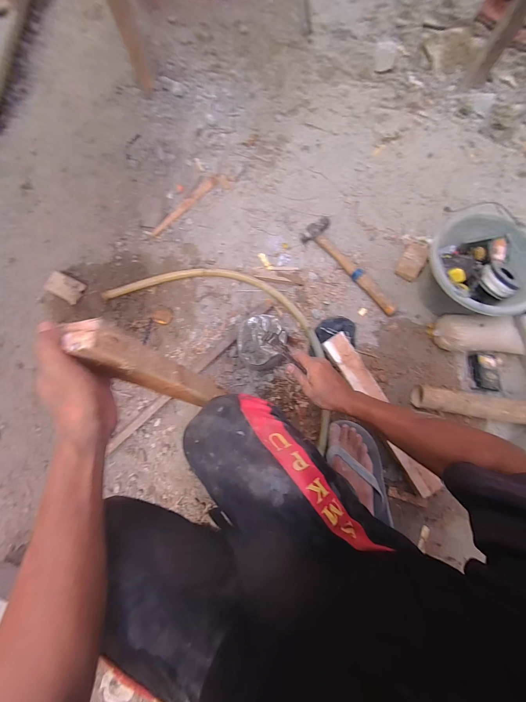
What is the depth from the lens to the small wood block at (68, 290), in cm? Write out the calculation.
Opposite edges: (47, 278), (81, 297)
True size across the line of sight: about 10.4 cm
Size in the image = sqrt((81 - 47)^2 + (297 - 278)^2) = 39 px
Focal length: about 280 px
Depth = focal length * true size / size in the image = 280 * 10.4 / 39 = 74.7 cm
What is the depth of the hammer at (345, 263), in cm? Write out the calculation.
Opposite edges: (316, 220), (389, 316)
True size across the line of sight: about 33.2 cm
Size in the image = sqrt((389 - 316)^2 + (316 - 220)^2) = 121 px
Depth = focal length * true size / size in the image = 280 * 33.2 / 121 = 76.8 cm
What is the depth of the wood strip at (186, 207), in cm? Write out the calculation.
Opposite edges: (151, 236), (215, 177)
True size across the line of sight: about 25.8 cm
Size in the image = sqrt((215 - 151)^2 + (236 - 177)^2) = 87 px
Depth = focal length * true size / size in the image = 280 * 25.8 / 87 = 83.0 cm
